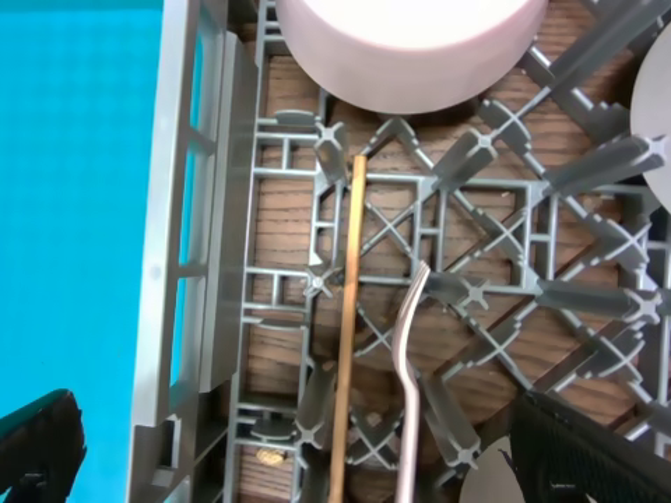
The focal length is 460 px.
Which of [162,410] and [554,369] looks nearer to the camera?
[162,410]

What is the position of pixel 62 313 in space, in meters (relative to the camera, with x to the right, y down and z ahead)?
(-0.165, 0.038, 0.258)

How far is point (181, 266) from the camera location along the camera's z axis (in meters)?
0.17

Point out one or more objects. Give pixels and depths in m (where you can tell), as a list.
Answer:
- dish rack (176,280)
- white fork (408,377): 0.195 m
- white bowl (411,49): 0.159 m
- chopstick (347,322): 0.223 m

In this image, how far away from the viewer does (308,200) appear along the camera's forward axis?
0.25 metres

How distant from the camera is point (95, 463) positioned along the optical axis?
10.01 inches

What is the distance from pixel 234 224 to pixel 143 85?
118mm

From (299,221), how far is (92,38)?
17.0 cm

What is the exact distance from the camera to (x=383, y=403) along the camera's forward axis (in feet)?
0.80

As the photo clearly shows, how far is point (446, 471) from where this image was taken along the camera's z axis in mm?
226

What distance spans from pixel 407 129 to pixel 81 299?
8.20 inches

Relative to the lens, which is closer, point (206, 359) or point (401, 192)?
point (206, 359)

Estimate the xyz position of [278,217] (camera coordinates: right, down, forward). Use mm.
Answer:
(-32, -19, 251)

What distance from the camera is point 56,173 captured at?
26.1 cm

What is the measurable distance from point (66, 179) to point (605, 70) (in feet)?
0.99

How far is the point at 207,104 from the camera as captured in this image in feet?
0.61

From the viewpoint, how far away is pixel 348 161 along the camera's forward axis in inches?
9.25

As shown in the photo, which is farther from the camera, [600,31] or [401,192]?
[401,192]
